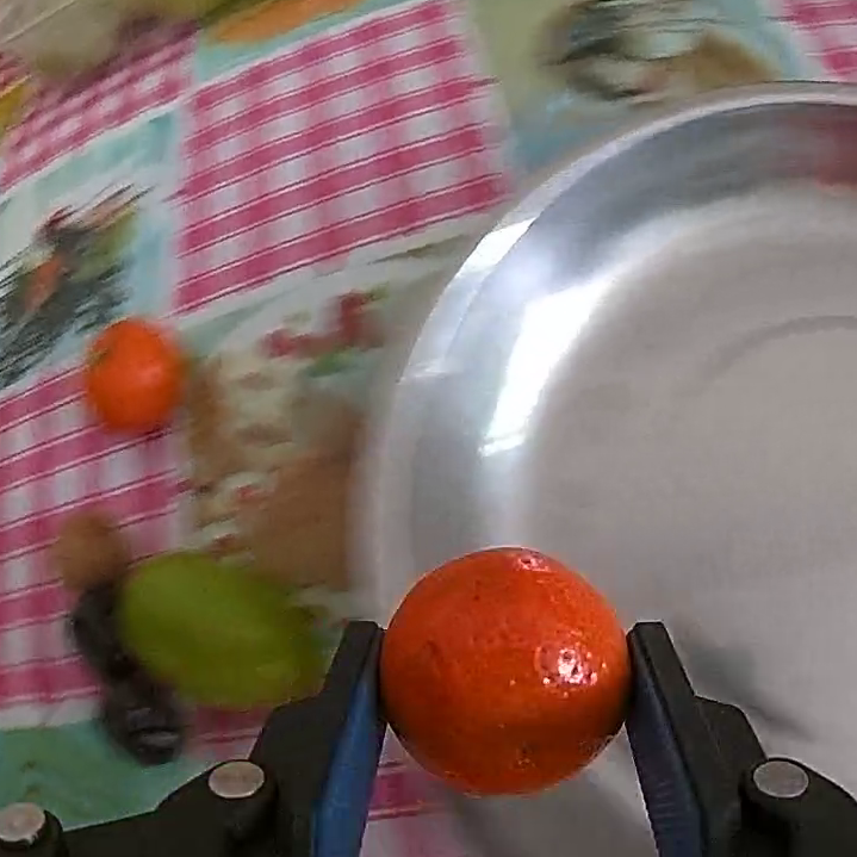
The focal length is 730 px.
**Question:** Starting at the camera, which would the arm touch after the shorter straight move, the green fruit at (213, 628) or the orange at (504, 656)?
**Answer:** the orange

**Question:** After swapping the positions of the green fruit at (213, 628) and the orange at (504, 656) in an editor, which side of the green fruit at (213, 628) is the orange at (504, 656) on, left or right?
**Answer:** left

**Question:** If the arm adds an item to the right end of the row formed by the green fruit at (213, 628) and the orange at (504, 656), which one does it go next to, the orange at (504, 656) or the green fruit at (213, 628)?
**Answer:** the orange

